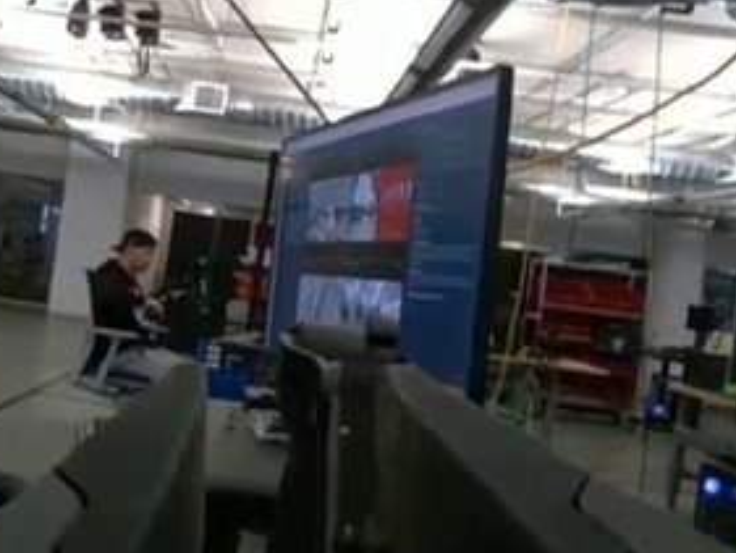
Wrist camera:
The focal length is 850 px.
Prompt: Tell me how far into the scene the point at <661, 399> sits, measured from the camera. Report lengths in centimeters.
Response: 610.6 centimeters

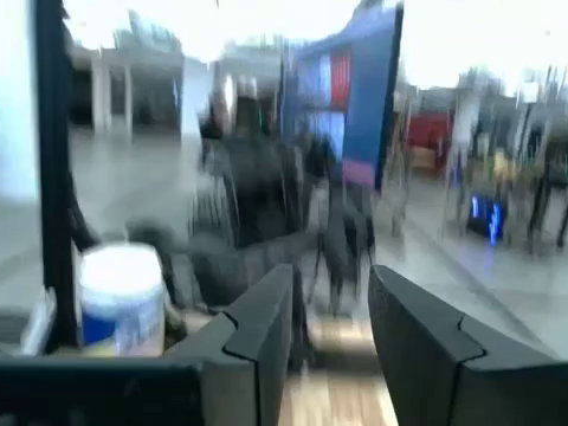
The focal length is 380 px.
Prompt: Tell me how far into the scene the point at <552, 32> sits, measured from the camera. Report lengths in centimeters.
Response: 443.9 centimeters

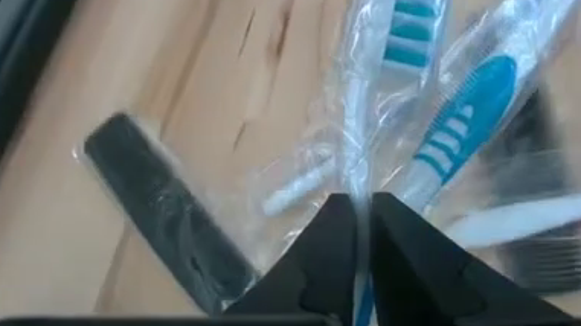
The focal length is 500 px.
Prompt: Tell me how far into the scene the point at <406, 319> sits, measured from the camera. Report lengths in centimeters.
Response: 7.4 centimeters

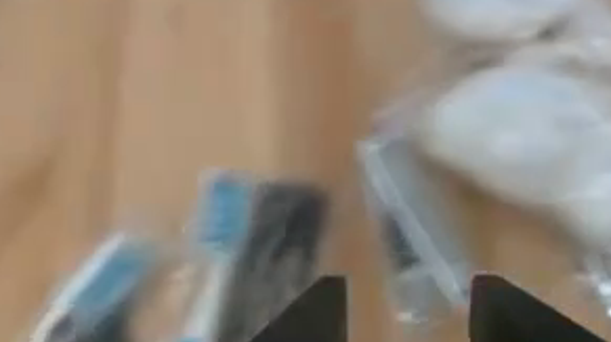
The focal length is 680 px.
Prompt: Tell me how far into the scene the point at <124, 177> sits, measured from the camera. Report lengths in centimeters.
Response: 29.4 centimeters

